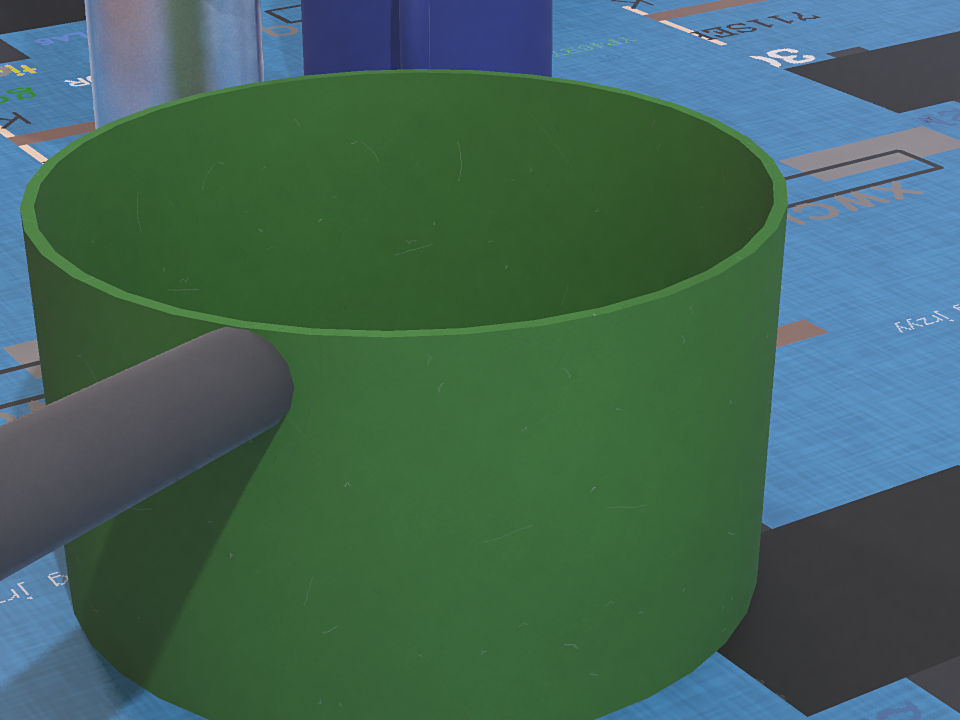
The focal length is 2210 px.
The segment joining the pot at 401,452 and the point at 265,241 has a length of 161 mm.
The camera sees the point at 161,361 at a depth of 397 mm.
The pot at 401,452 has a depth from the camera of 429 mm.
